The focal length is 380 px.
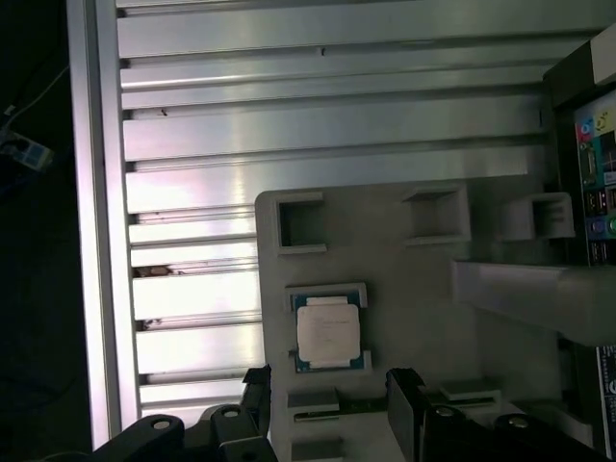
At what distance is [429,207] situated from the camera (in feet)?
0.918

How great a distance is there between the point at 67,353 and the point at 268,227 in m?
1.094

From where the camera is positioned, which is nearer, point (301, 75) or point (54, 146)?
point (301, 75)

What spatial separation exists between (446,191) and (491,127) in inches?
3.46

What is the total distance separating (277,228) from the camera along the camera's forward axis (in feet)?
0.795

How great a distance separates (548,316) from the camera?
0.168m

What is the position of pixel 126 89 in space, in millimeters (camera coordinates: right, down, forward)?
(-138, -111, 287)

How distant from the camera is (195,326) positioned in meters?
0.283

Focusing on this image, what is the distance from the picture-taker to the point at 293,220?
27.9 cm

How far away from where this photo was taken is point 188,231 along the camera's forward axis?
11.22 inches

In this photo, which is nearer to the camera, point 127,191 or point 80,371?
point 127,191

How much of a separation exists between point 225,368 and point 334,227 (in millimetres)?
132

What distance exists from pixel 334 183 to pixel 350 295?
0.084 m

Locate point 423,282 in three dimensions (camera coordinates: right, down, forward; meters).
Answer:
(0.085, 0.034, 0.280)

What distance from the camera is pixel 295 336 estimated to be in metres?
0.275

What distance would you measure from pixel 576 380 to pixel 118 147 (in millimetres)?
380

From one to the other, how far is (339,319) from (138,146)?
19.6cm

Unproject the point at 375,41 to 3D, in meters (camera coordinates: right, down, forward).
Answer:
(0.053, -0.150, 0.292)

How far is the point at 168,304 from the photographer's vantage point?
282 millimetres

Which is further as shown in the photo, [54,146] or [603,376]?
[54,146]

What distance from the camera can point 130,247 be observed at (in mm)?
285
